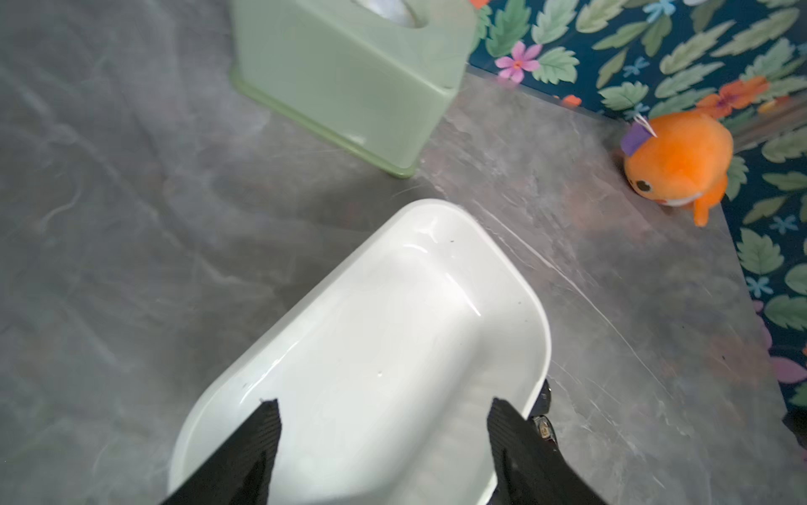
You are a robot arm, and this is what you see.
- what sideways move puts the gripper in line with the sage-green tissue box at (x=359, y=76) in centimeters? Round it.
= left by 2
- how far ahead of the gripper tips is the sage-green tissue box at (x=359, y=76) along its axis
Use centimeters. Round it. Number only.
= 18
- by how far is the sage-green tissue box at (x=359, y=76) above or below the gripper axis in the wrist cam image
Use centimeters. Round it.
= up by 10
